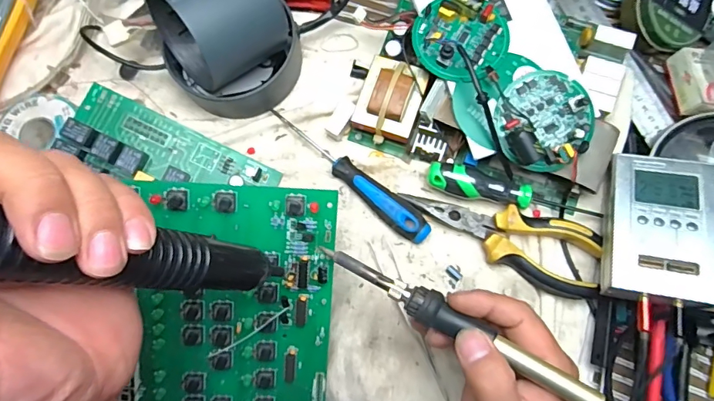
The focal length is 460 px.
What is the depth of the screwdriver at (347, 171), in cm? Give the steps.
Edge pixels: (273, 109), (427, 237)
True size parallel to the image plane ≈ 16.1 cm
Size in the image = √((427 - 273)² + (237 - 109)²) = 200 px
Distance = focal length · true size / size in the image = 460 · 16.1 / 200 = 37.0 cm
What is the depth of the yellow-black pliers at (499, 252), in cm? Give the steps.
Edge pixels: (397, 194), (601, 250)
True size parallel to the image plane ≈ 15.8 cm
Size in the image = √((601 - 397)² + (250 - 194)²) = 212 px
Distance = focal length · true size / size in the image = 460 · 15.8 / 212 = 34.3 cm
